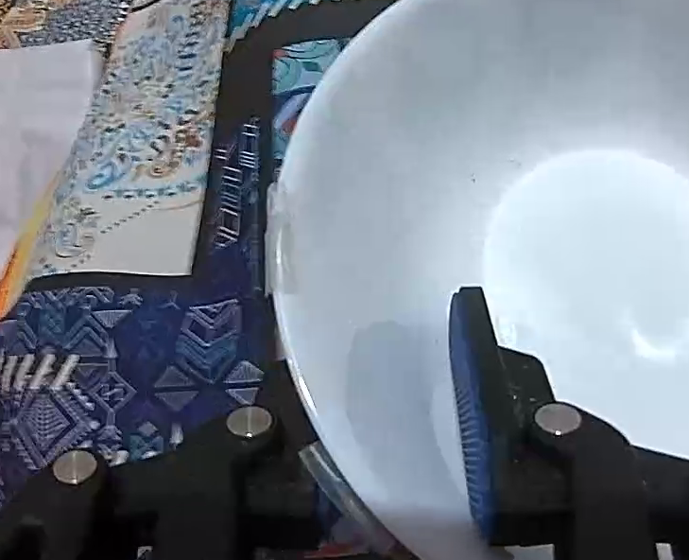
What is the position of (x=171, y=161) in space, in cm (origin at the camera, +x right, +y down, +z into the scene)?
(-7.7, -5.0, 24.4)

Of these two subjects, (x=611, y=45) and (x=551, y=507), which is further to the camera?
(x=611, y=45)

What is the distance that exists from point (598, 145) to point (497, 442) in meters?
0.095

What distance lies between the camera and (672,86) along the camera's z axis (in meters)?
0.127

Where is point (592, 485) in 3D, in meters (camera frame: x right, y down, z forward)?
(0.030, 0.027, 0.065)

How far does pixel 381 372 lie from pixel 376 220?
2.9 cm

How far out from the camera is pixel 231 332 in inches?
7.02

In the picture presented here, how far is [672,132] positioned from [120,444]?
18.5 cm

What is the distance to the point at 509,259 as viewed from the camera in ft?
0.443

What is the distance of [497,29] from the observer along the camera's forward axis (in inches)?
4.67

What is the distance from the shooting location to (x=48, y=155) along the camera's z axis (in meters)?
0.415

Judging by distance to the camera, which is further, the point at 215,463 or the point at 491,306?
the point at 491,306

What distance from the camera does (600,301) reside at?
132 mm

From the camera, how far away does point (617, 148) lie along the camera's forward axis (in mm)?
138

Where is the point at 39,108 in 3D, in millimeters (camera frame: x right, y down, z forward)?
(-257, -128, 419)

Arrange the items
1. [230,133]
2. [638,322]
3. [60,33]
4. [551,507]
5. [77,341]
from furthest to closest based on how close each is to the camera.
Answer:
[60,33]
[230,133]
[77,341]
[638,322]
[551,507]

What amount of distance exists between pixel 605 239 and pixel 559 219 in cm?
1.3

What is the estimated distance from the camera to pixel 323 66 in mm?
220

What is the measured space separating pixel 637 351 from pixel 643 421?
0.018 metres

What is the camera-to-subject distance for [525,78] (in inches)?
5.03

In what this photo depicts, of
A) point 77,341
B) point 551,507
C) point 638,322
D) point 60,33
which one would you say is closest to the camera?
point 551,507

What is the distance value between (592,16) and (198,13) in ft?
0.860
